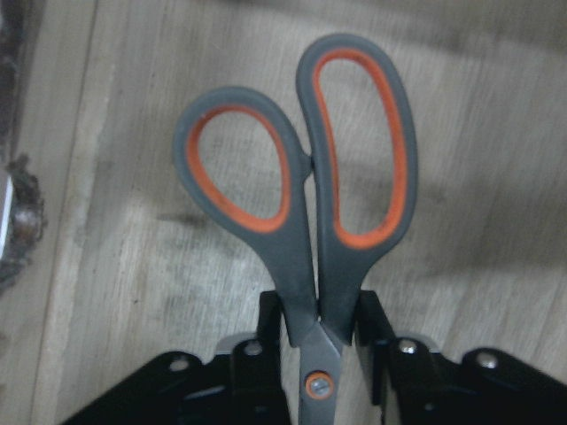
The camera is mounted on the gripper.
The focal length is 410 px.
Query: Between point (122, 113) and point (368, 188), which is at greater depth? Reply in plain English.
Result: I'd go with point (368, 188).
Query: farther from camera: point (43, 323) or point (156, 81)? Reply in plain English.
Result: The more distant is point (156, 81).
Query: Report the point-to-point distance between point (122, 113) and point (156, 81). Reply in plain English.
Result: Straight line: 2.7 cm.
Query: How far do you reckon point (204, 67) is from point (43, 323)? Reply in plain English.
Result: It's about 11.5 cm.
